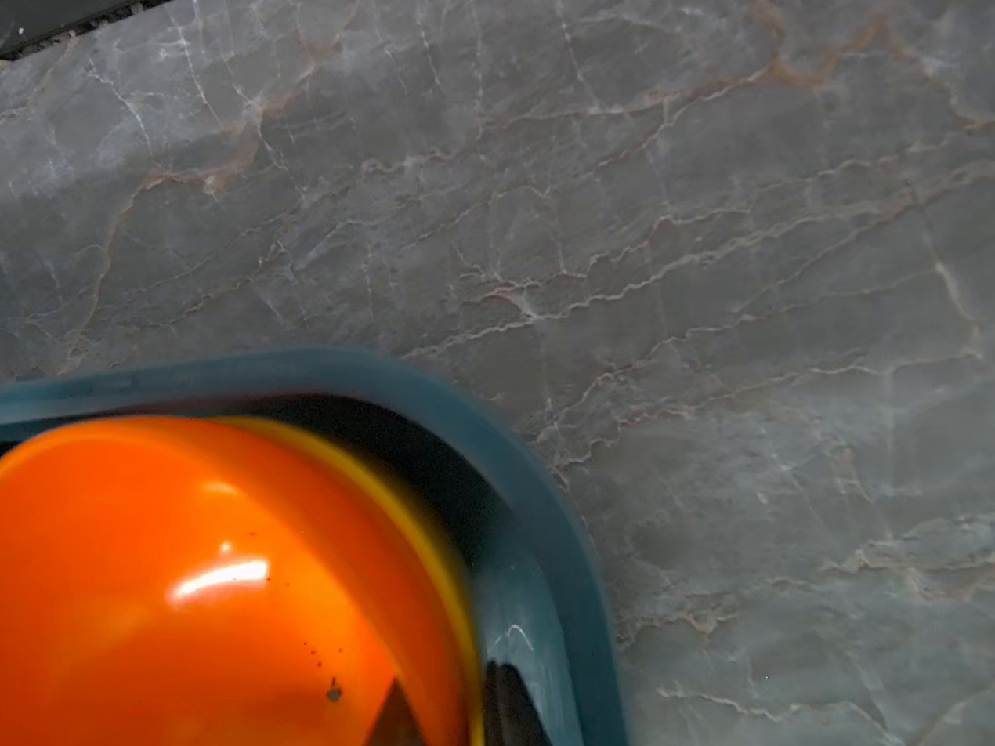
Point to an orange bowl, then give the depth in millimeters. Answer: [166, 616], 118 millimeters
